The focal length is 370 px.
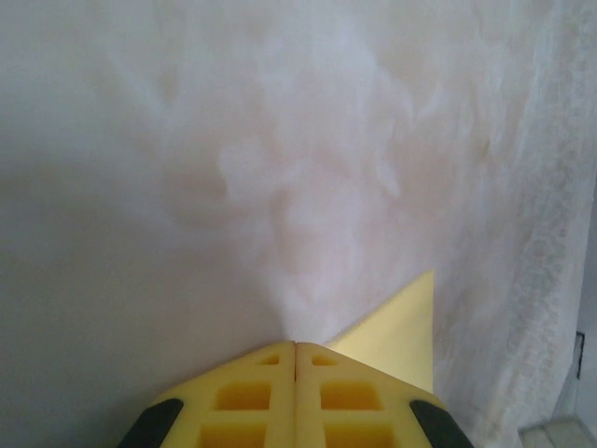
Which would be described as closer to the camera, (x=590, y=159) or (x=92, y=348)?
(x=92, y=348)

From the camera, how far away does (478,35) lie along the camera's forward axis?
153 millimetres

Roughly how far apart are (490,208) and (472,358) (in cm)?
8.5

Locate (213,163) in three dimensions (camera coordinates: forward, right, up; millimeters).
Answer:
(74, -16, 13)

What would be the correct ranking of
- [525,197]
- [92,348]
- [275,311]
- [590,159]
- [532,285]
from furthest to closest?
[590,159], [532,285], [525,197], [275,311], [92,348]

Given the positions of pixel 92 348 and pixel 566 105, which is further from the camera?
pixel 566 105

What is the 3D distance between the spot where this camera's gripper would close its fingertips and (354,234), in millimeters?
40

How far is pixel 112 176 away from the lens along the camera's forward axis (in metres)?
0.061

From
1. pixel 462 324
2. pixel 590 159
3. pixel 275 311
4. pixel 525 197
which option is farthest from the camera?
pixel 590 159

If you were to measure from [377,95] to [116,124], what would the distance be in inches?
3.02

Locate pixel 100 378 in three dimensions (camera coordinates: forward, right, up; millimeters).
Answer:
(64, -34, -27)

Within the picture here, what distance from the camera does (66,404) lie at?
61 mm

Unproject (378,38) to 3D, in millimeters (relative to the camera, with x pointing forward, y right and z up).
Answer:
(106, 25, 55)

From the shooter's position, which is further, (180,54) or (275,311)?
(275,311)

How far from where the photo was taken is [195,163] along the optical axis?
0.071m

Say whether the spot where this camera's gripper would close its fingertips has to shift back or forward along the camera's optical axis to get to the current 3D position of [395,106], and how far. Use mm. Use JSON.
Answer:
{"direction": "forward", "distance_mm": 23}

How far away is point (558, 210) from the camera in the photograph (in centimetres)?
31.5

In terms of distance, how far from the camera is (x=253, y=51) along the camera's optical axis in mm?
77

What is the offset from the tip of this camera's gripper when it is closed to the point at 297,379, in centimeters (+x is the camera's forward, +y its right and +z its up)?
(-2.1, 0.0, 0.4)

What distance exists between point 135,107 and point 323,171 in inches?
1.95

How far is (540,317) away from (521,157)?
0.182 meters

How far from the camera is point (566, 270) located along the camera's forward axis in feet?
1.266

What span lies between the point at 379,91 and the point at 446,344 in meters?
0.126

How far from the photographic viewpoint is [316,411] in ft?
0.201

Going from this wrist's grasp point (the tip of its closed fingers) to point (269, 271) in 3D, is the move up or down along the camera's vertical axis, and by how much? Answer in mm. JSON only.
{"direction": "up", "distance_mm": 24}

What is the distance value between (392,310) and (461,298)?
0.067 metres

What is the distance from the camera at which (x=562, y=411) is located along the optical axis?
51.7 cm
